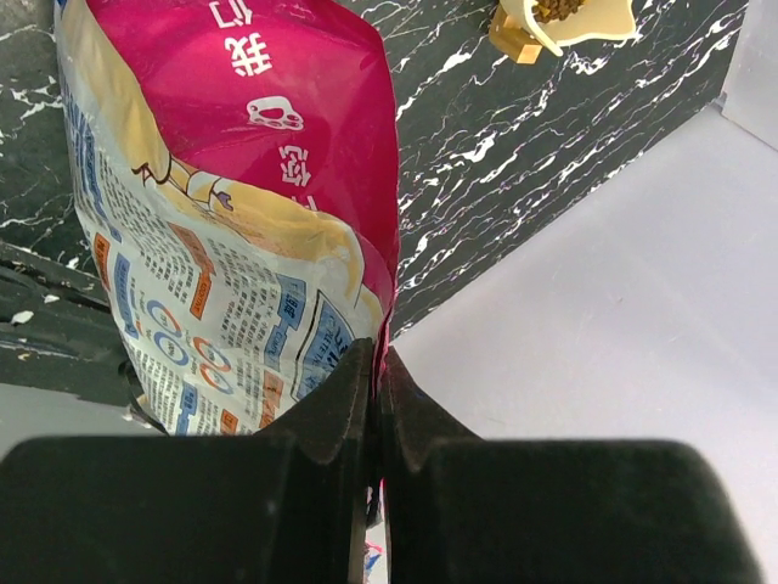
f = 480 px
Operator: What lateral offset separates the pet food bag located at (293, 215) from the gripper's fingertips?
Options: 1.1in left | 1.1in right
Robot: 1.1in left
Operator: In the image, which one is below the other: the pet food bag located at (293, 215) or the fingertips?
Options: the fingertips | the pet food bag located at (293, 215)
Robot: the fingertips
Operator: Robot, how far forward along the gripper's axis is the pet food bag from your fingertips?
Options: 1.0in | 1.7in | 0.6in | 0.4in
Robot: 1.7in
